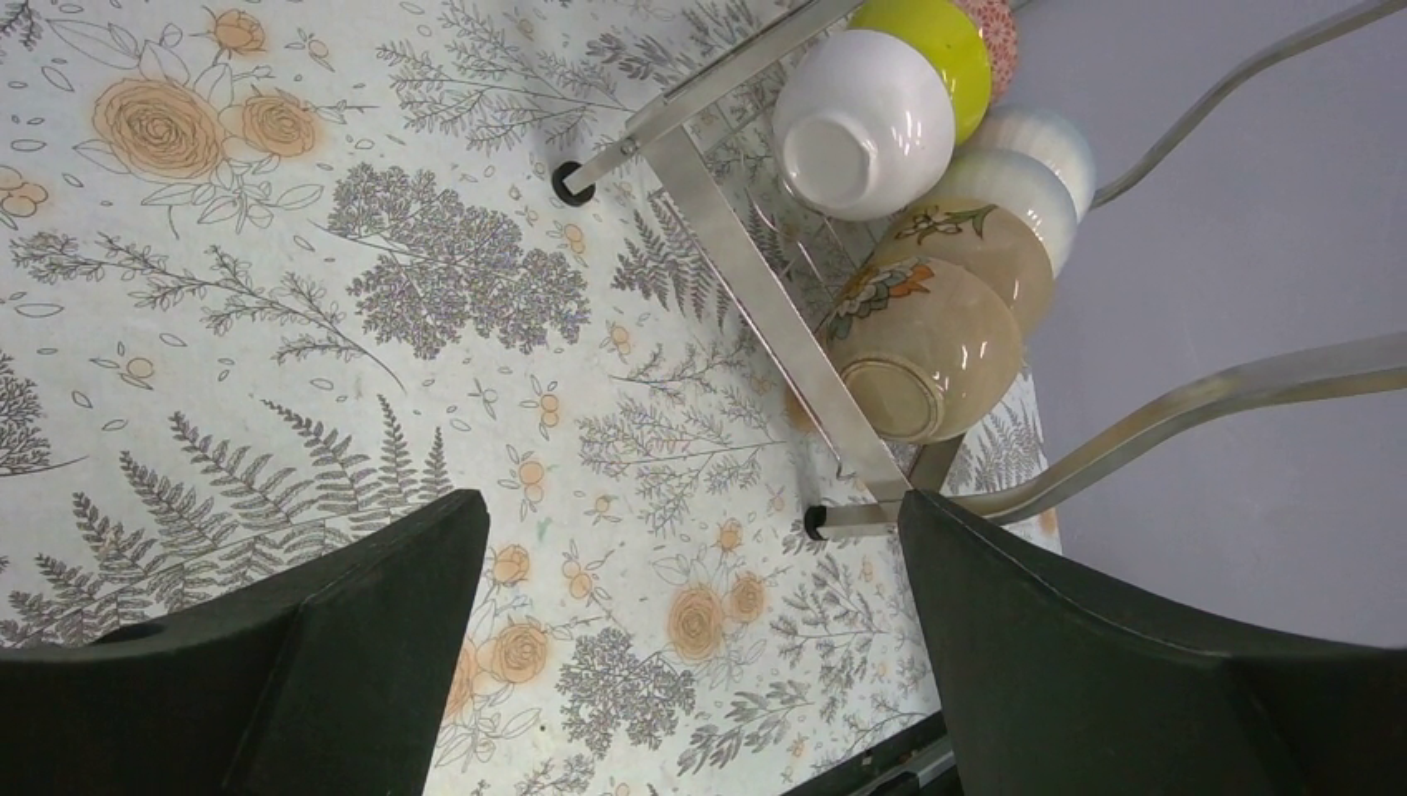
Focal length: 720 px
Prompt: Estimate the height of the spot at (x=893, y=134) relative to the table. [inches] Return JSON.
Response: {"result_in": 4.8}

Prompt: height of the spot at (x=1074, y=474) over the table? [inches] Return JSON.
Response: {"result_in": 7.1}

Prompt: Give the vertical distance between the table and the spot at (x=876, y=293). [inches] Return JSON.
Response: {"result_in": 4.0}

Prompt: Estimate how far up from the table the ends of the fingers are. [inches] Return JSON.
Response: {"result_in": 7.8}

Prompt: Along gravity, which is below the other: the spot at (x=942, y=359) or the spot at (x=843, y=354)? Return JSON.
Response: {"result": "spot at (x=843, y=354)"}

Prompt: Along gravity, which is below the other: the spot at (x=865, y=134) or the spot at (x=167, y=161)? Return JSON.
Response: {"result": "spot at (x=167, y=161)"}

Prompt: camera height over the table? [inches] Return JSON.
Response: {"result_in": 12.3}

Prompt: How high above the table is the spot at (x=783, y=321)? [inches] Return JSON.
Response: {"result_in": 2.7}

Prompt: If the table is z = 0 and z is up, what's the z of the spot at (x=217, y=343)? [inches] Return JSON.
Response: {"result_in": 0.0}

